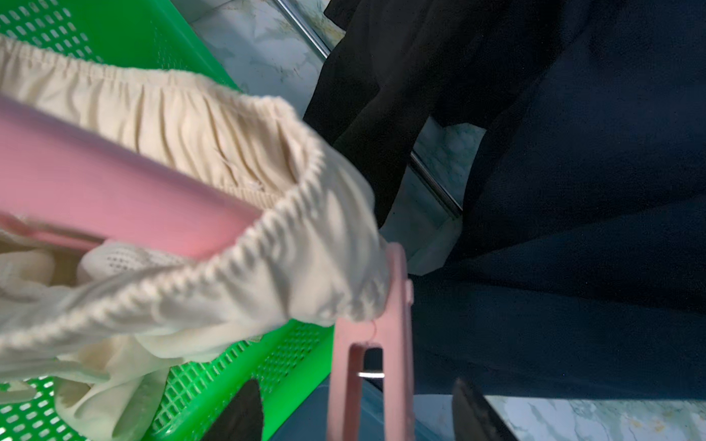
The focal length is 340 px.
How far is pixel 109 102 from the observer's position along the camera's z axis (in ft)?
0.308

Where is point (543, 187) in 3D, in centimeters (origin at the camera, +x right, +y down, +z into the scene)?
(12.8, -2.2, 23.0)

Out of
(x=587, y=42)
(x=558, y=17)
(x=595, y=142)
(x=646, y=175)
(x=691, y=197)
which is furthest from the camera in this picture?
(x=558, y=17)

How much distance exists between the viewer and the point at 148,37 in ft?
1.013

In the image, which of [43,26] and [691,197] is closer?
[691,197]

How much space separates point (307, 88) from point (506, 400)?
1.307 feet

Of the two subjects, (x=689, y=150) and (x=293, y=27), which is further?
(x=293, y=27)

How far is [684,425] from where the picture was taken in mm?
430

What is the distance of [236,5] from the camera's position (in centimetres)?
40.3

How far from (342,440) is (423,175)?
34.2 cm

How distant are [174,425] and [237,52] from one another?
0.362m

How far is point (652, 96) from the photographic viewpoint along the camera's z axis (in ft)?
0.560

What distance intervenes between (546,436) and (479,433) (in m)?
0.392

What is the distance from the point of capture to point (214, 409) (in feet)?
0.980

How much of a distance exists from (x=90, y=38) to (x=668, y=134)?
1.415ft

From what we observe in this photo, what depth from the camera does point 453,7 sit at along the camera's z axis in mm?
115

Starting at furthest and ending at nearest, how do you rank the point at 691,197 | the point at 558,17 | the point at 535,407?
the point at 535,407, the point at 558,17, the point at 691,197

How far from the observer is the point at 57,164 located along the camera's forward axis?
45 mm

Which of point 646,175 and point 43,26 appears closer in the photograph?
point 646,175

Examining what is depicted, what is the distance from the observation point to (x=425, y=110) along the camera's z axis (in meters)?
0.152

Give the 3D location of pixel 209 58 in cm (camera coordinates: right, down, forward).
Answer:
(-12.5, -13.2, 28.6)

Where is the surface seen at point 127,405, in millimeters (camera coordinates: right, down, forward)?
(-167, 127, 254)

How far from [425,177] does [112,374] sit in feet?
1.109
